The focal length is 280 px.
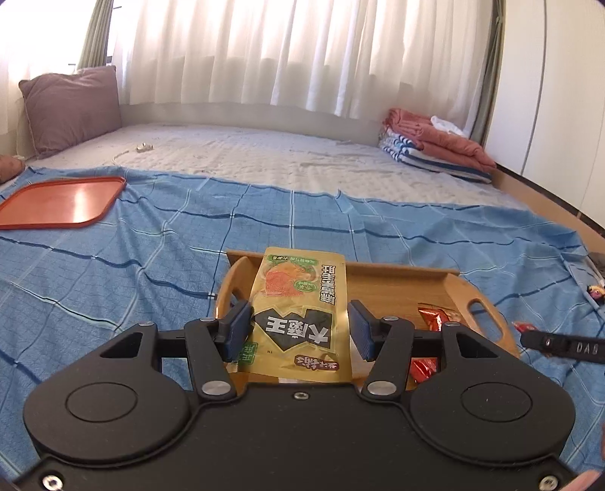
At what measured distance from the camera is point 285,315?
0.14m

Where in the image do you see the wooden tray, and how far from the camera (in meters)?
(401, 280), 0.403 meters

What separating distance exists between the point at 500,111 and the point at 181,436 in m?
1.74

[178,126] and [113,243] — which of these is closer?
[113,243]

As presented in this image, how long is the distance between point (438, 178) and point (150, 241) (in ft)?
3.72

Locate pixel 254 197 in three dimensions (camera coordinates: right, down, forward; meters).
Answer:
(-0.100, -0.087, 0.592)

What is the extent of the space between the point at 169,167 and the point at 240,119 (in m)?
0.79

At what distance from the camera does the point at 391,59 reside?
1284mm

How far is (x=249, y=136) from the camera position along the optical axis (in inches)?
48.35

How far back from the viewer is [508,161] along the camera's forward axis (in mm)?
1122

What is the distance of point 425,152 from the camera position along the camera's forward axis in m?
1.15

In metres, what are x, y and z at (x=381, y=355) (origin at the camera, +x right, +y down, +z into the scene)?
(0.024, 0.035, 0.076)

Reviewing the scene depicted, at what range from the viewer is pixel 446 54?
4.084 feet

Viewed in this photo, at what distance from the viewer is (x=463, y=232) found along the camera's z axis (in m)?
0.61

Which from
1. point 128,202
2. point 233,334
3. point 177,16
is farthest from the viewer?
point 177,16

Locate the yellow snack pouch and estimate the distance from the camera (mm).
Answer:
(299, 314), 143 mm

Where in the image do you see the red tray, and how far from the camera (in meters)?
(64, 202), 0.449 meters

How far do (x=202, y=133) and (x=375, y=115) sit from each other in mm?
926

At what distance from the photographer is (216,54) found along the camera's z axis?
3.889ft

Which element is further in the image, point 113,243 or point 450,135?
point 450,135
